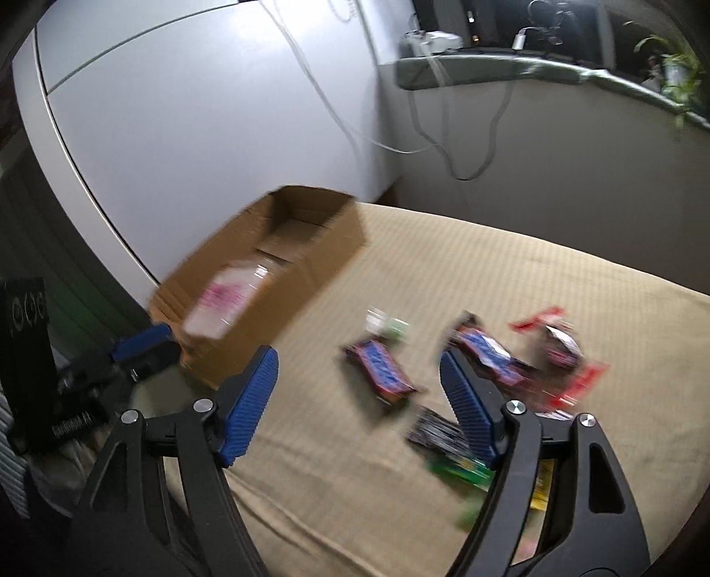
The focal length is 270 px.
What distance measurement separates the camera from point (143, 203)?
256 millimetres

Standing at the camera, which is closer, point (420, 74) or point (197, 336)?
point (197, 336)

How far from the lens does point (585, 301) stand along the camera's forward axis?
0.198 meters

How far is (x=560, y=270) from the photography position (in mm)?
231

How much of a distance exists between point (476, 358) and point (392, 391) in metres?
0.068

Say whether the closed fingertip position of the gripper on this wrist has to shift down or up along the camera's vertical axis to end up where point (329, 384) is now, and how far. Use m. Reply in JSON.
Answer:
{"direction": "down", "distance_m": 0.052}

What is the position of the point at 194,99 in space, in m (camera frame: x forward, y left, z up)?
(0.259, 0.219, 0.244)

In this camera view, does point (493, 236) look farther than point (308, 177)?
No

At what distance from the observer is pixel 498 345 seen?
0.615 ft

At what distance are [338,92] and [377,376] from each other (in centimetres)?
52.1

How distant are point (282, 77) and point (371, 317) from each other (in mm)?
407

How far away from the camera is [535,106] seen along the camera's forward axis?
0.370 meters

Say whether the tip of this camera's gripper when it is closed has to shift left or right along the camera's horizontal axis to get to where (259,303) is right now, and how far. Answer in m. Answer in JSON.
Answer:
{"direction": "left", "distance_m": 0.087}

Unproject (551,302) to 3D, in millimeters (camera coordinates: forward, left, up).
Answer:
(212, -184, -22)

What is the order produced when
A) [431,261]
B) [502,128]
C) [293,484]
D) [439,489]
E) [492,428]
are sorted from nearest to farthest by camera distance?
[492,428] → [439,489] → [293,484] → [431,261] → [502,128]

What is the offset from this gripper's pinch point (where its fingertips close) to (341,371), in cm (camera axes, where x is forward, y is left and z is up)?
(9.9, 1.5, -4.3)

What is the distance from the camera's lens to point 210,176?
1.068 feet

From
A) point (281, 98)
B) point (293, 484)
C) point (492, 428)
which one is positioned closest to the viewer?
point (492, 428)

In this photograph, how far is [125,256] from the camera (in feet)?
0.816

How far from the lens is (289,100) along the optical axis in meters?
0.380

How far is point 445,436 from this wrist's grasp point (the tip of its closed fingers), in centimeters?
9.7

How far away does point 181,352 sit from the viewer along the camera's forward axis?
14.5 cm

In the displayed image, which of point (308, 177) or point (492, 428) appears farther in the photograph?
point (308, 177)

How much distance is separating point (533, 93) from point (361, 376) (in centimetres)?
57.2

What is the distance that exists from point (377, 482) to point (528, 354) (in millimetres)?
154

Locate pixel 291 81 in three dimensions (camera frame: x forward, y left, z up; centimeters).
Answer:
(36.8, 11.3, 34.1)

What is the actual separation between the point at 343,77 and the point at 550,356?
580 millimetres
